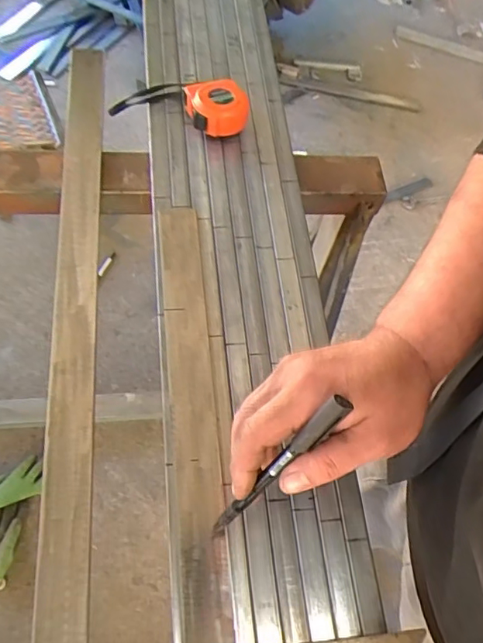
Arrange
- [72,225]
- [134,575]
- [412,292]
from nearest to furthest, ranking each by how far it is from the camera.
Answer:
1. [412,292]
2. [72,225]
3. [134,575]

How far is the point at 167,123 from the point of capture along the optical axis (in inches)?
24.01

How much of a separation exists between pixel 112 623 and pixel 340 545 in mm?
880

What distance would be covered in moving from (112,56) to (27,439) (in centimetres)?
130.7

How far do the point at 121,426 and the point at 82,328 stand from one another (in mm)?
853

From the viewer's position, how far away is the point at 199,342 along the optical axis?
0.472 metres

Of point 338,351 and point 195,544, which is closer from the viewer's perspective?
point 338,351

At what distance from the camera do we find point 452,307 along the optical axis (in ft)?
1.136

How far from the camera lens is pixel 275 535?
0.410 m

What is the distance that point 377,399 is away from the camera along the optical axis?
1.049 ft

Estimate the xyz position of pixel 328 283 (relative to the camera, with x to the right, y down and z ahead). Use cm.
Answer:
(12.4, -5.3, 75.3)

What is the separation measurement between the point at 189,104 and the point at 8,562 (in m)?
0.984

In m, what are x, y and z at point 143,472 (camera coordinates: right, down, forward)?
(-0.236, 0.361, 1.239)

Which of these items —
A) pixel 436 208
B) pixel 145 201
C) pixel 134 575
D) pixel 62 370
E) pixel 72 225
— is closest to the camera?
pixel 62 370

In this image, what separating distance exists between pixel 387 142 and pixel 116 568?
5.112ft

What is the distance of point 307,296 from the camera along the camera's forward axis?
0.522 m

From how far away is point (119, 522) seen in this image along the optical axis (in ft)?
3.888

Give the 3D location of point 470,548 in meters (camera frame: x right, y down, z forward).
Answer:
(0.130, 0.129, 0.289)

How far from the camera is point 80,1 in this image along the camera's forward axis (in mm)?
1892

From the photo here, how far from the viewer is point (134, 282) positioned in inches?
58.44

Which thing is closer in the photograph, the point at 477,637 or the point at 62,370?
the point at 477,637

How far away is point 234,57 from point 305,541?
1.873 ft

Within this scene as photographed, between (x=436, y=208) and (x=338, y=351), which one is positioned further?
(x=436, y=208)
